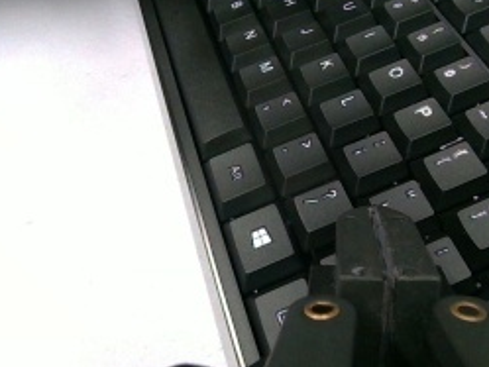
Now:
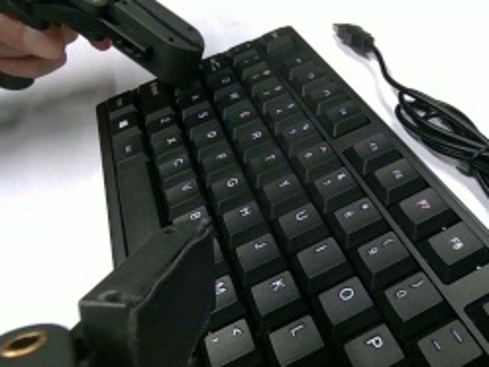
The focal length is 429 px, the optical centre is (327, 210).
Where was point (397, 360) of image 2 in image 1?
[446, 125]
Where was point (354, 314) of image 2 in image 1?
[403, 90]
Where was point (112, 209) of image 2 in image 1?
[146, 3]
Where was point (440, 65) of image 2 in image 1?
out of view
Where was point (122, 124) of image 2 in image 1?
out of view
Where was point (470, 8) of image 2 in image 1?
out of view
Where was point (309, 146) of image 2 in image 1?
out of view
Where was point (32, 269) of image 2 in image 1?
[65, 65]
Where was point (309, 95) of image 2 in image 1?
out of view
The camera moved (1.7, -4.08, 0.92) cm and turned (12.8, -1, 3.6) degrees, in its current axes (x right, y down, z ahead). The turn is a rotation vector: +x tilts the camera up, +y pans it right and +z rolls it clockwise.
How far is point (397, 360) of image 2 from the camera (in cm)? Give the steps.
Match in image 1: (446, 125)
Lens distortion: small
Corrected for the turn = (446, 125) rotated by (-12.8, 1, -3.6) degrees = (449, 214)
Parallax in y = 214 - 360 = -146 px
Pixels from centre = 214 - 210 = 4 px
Depth = (focal length * move down - pixels from centre * move ahead) / parallax = (429 * (-4.08) - 4 * 0.92) / (-146) = (-1750.32 - 3.68) / (-146) = -1754 / (-146) = 12.0 cm
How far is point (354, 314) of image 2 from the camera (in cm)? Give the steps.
Match in image 1: (403, 90)
Lens distortion: small
Corrected for the turn = (403, 90) rotated by (-12.8, 1, -3.6) degrees = (403, 184)
Parallax in y = 184 - 314 = -130 px
Pixels from centre = 184 - 210 = -26 px
Depth = (focal length * move down - pixels from centre * move ahead) / parallax = (429 * (-4.08) - (-26) * 0.92) / (-130) = (-1750.32 - (-23.92)) / (-130) = -1726.4 / (-130) = 13.3 cm
